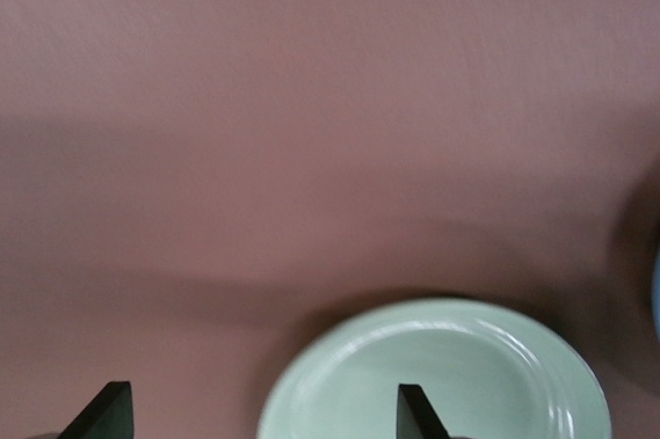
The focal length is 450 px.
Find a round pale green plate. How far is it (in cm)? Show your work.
Position in the image: (506, 385)
Edges: (258, 427), (592, 373)
Size in pixels = √((592 - 258)² + (427 - 373)²) = 338 px
Physical size ≈ 18.2 cm
Distance from the camera = focal length × physical size / size in pixels = 450 × 18.2 / 338 = 24.2 cm
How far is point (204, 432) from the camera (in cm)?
29.2
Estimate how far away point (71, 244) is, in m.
0.26
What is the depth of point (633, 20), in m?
0.21
